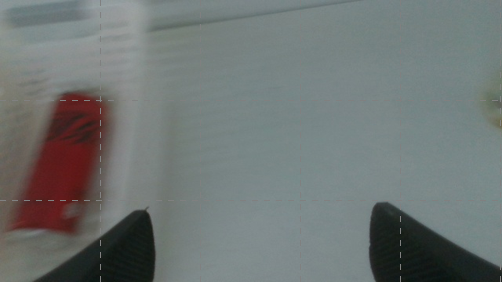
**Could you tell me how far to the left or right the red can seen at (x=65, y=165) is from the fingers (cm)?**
Just about 18.5 centimeters left.

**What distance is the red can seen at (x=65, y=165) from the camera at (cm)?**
It's 35.0 centimeters away.

